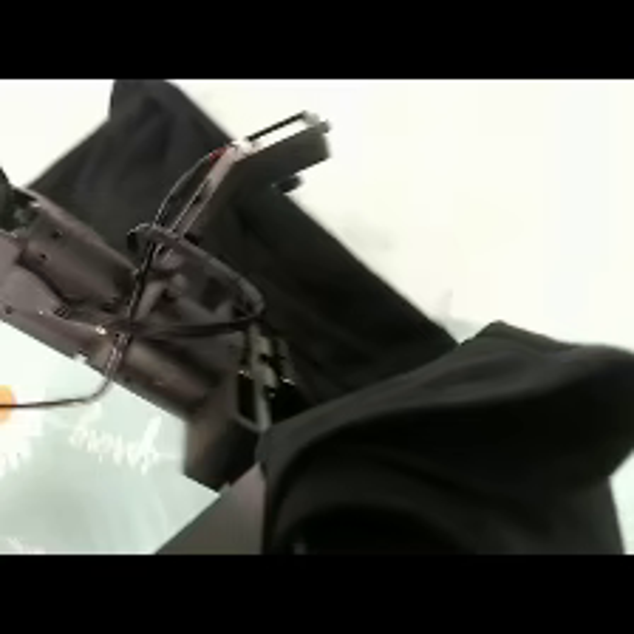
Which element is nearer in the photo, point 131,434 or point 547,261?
point 547,261

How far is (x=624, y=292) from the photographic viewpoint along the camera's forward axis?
14.82 inches

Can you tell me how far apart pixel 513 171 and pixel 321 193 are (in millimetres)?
134

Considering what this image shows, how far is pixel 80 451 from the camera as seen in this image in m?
0.57

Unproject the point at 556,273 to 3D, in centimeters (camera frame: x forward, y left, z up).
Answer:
(39.5, -17.1, 4.8)

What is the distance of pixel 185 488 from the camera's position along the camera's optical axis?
0.52 metres

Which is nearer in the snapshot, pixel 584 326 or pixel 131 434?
pixel 584 326

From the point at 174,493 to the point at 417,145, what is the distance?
32.1 centimetres

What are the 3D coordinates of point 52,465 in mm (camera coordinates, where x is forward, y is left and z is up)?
(580, 199, -101)

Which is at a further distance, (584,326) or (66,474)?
(66,474)

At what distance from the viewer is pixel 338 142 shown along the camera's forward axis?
1.568ft

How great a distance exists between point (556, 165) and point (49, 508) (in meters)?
0.48

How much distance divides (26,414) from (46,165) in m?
0.24

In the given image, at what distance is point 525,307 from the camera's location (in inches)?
15.81

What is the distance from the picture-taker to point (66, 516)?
0.56 metres

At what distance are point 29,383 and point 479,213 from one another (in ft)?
1.40

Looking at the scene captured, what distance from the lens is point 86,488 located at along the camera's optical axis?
55.9cm

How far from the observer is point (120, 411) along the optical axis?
1.828 ft

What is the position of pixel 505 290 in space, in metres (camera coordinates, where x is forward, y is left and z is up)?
(0.409, -0.145, 0.039)

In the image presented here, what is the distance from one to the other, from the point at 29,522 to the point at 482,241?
0.45m

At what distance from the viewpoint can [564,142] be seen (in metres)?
0.40
